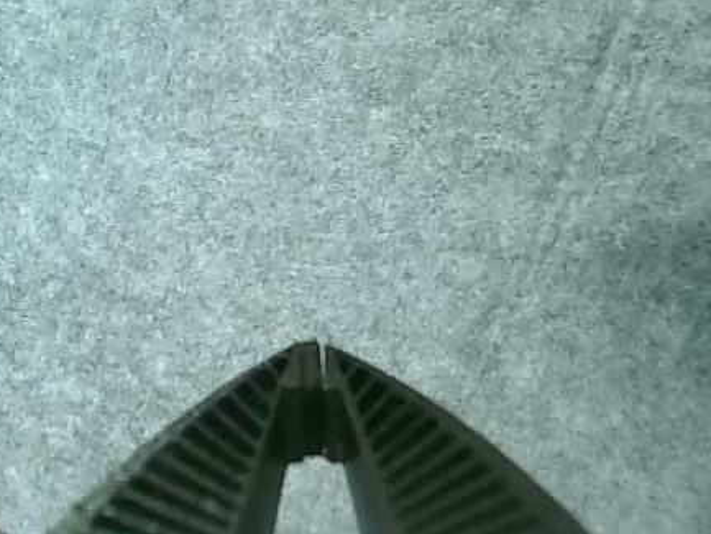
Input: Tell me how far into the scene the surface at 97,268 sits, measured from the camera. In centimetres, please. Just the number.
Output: 27.4
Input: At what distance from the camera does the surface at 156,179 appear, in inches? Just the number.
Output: 10.6
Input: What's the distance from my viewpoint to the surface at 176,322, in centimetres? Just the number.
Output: 26.5
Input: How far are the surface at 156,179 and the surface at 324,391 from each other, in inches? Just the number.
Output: 6.5
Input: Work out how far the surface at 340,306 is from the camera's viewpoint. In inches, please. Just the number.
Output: 9.7
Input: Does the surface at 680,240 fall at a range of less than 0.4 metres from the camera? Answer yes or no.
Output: Yes.
